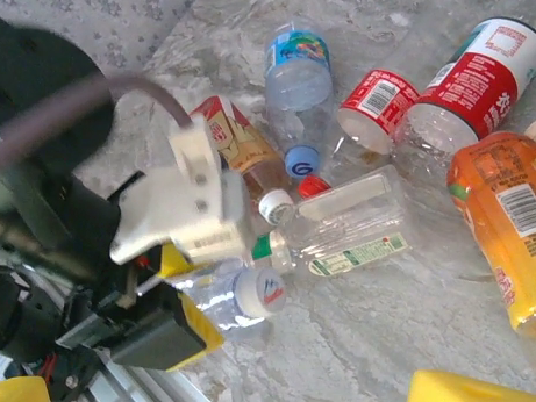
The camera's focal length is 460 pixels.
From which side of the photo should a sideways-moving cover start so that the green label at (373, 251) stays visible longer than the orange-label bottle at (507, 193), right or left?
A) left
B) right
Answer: B) right
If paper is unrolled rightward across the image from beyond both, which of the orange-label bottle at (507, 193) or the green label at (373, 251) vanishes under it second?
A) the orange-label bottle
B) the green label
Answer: A) the orange-label bottle
